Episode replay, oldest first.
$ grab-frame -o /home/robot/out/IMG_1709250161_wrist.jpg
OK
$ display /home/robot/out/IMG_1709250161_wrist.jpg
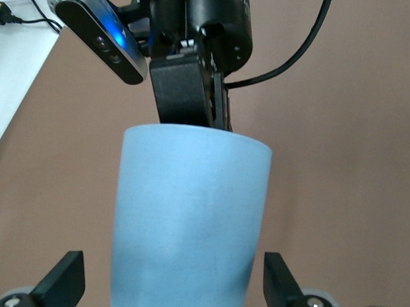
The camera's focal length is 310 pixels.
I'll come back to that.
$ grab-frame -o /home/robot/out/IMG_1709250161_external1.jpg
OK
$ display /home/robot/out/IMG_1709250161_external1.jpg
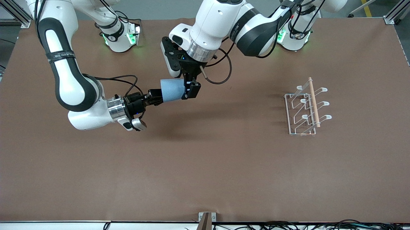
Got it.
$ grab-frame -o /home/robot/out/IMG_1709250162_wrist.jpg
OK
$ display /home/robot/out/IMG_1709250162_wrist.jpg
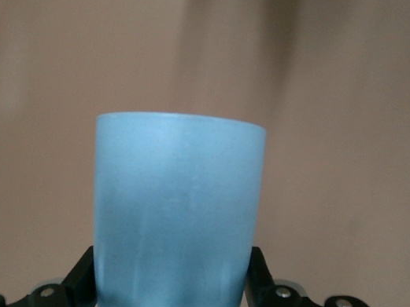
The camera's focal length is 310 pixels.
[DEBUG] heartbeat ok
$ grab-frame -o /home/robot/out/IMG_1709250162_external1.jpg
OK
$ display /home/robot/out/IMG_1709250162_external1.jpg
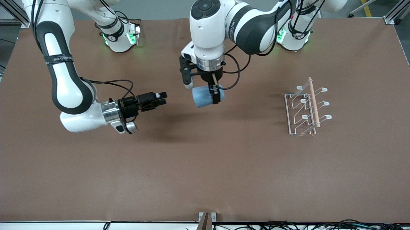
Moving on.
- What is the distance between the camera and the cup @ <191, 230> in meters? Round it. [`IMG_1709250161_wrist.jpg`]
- 0.15 metres
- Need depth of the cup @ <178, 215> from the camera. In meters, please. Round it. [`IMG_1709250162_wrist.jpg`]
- 0.11 metres
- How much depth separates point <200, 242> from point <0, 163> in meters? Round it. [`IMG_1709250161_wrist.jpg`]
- 0.44 metres
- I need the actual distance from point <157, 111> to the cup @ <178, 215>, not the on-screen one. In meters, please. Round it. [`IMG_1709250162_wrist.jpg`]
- 0.38 metres
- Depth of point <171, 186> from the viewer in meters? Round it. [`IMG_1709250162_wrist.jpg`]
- 0.11 metres
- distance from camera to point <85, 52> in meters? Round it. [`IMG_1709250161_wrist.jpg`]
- 0.67 metres
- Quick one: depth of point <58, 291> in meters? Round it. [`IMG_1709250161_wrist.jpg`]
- 0.12 metres
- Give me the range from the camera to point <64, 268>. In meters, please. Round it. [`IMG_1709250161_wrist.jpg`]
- 0.13 metres
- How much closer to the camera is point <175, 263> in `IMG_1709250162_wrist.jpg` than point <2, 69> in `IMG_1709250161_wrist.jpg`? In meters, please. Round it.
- 0.54 metres
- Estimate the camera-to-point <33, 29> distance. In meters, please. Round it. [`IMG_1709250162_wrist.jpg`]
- 0.48 metres
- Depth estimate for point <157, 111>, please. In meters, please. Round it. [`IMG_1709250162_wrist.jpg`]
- 0.48 metres
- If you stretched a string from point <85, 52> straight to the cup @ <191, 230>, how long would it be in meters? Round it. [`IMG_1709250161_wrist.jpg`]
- 0.64 metres
